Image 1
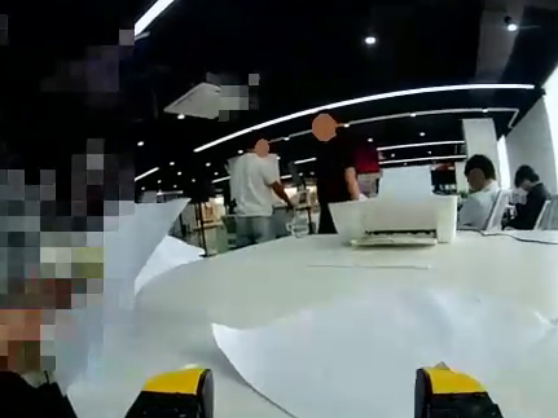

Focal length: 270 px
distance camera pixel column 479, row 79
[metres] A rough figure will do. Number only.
2.9
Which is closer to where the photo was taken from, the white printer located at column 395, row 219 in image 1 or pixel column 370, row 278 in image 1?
pixel column 370, row 278 in image 1
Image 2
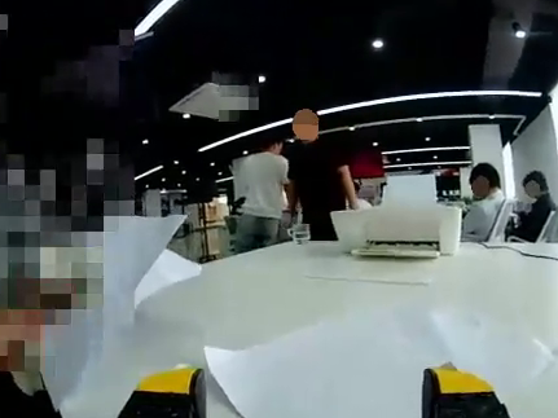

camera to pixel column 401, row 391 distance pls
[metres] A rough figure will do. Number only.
0.2
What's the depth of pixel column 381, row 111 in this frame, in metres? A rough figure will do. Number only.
4.7
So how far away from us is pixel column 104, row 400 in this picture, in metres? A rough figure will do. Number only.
0.2
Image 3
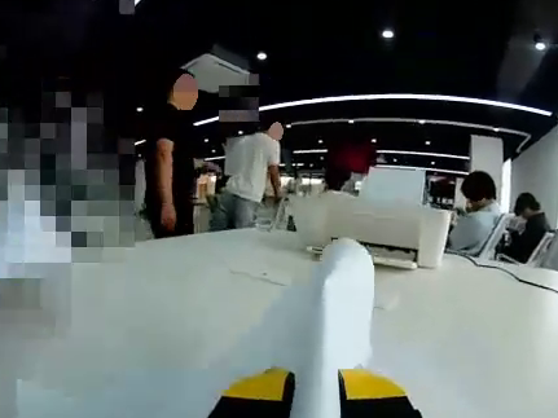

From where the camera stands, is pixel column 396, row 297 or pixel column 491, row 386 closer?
pixel column 491, row 386
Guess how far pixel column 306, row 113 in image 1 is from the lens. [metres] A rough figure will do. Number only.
4.5
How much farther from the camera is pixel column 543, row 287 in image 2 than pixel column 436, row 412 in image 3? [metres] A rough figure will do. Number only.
0.2
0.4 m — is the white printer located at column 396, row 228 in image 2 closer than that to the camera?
no
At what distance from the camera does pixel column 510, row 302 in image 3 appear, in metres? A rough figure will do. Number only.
0.3
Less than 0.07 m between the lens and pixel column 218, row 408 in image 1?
no
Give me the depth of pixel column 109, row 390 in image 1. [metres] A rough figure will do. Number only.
0.2
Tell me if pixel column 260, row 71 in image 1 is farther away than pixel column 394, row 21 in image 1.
yes
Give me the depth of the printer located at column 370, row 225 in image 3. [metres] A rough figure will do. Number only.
0.7
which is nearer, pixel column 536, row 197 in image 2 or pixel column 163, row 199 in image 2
pixel column 536, row 197 in image 2
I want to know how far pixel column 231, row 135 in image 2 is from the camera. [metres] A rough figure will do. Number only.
5.2
